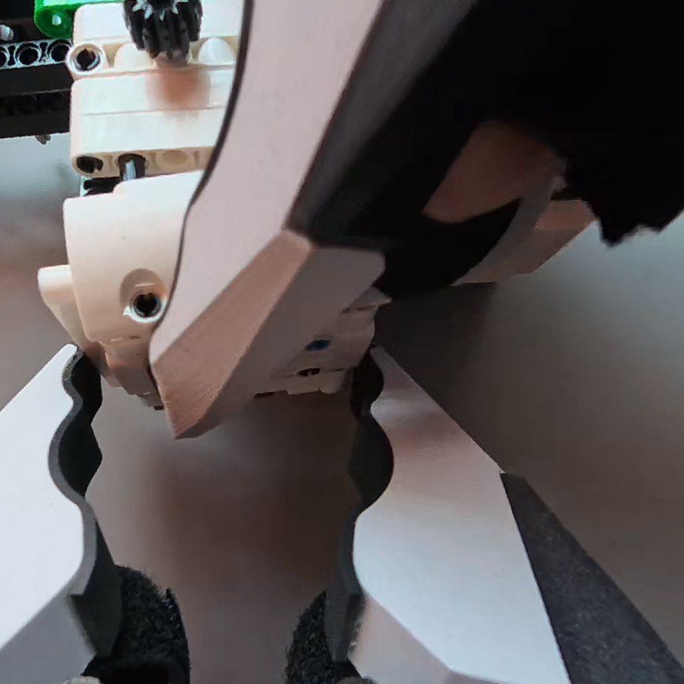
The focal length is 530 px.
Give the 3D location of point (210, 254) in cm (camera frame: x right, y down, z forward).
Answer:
(-1.9, -1.2, 7.3)

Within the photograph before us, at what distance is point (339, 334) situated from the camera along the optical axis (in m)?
0.11

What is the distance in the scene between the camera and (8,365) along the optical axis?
159mm

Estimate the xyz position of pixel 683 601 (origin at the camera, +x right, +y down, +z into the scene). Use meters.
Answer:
(0.095, 0.077, 0.173)

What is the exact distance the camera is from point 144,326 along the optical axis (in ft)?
0.30

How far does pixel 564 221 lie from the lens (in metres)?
0.13

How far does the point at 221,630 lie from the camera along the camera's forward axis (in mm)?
150

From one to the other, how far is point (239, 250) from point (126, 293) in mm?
34

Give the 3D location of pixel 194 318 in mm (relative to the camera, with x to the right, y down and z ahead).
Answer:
(-23, -3, 77)

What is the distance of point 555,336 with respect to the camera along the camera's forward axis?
18.7 cm

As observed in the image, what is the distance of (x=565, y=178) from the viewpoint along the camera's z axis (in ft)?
0.30

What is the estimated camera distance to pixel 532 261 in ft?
0.47

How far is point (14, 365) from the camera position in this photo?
0.16m
